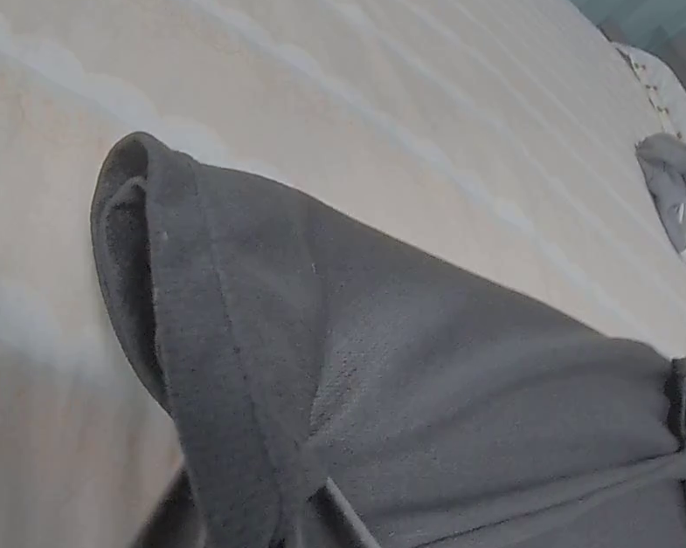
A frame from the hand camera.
Which is nearer in depth, pixel (446, 167) or pixel (163, 5)? -> pixel (163, 5)
Give the depth of pixel (491, 57) relative to the camera. (in millimeters) No need to be exact. Just the number. -> 363
Pixel (595, 174) is it farther from camera than pixel (15, 333)? Reply YES or NO. -> YES.
If you stretched a string from pixel (627, 269) straight to pixel (622, 98), how long would it be, in millimeters? No need to be exact. Just the number. -> 635
What is the distance between the camera and pixel (622, 98), in millimeters? No need to be exact. Just the number. -> 814
